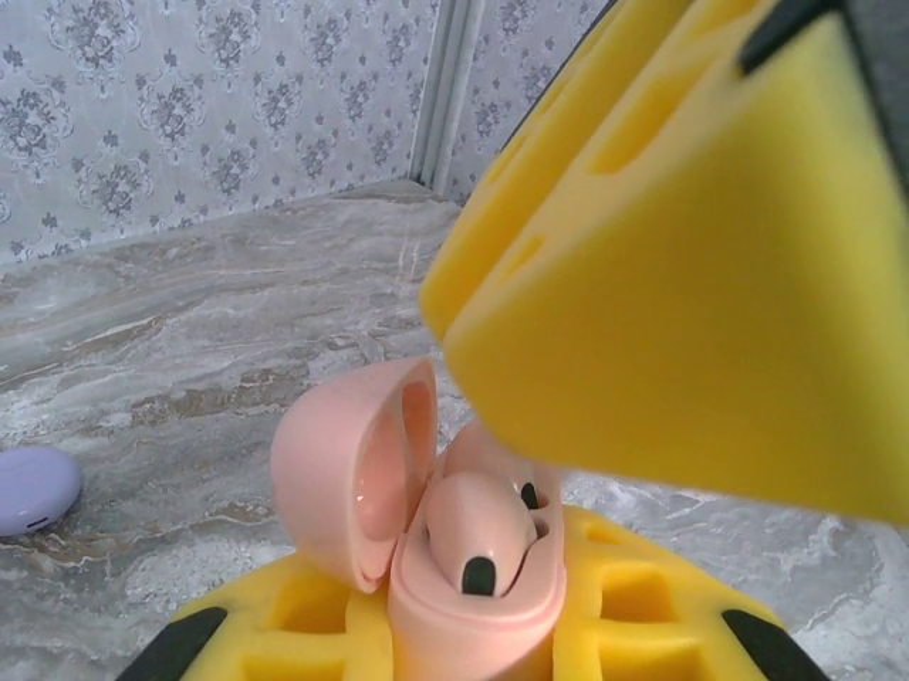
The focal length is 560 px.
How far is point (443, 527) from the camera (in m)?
0.063
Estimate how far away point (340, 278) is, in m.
0.532
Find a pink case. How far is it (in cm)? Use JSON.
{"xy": [377, 510], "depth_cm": 6.5}
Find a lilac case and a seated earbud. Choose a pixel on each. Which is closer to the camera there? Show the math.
Lilac case: at (39, 475), depth ≈ 28.3 cm
Seated earbud: at (480, 528), depth ≈ 6.1 cm
Depths: 6.1 < 28.3
Answer: seated earbud
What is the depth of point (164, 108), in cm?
50.2
